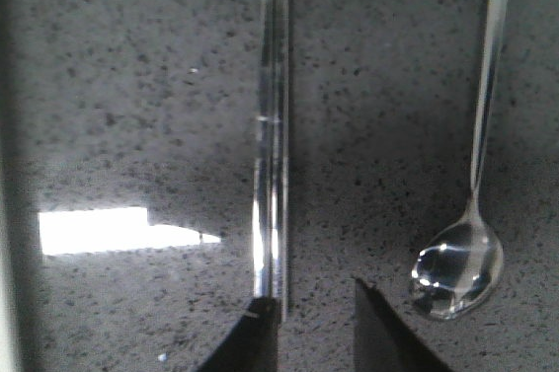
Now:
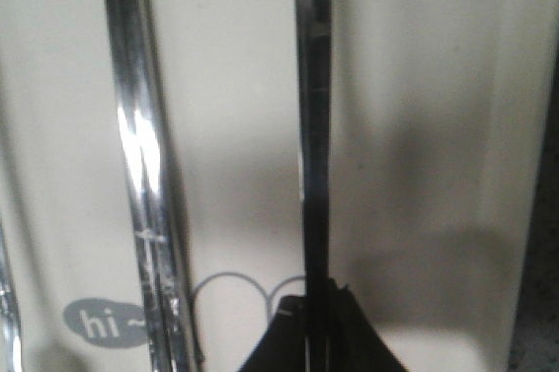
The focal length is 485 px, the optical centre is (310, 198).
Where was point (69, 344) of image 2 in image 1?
out of view
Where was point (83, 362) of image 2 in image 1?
out of view
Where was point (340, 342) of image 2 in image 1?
on the gripper
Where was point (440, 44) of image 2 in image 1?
out of view
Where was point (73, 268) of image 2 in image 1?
out of view
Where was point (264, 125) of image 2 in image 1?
out of view
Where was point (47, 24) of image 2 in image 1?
out of view
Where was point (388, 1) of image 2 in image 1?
out of view
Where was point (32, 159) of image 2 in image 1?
out of view
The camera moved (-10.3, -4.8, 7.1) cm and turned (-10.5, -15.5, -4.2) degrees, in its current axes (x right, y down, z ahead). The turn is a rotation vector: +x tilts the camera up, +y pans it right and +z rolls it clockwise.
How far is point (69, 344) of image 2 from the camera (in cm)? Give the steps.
Match in image 1: out of view, so can't triangulate
Depth ≈ 15.5 cm
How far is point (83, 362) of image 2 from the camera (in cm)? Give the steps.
Match in image 1: out of view, so can't triangulate
Depth ≈ 15.7 cm
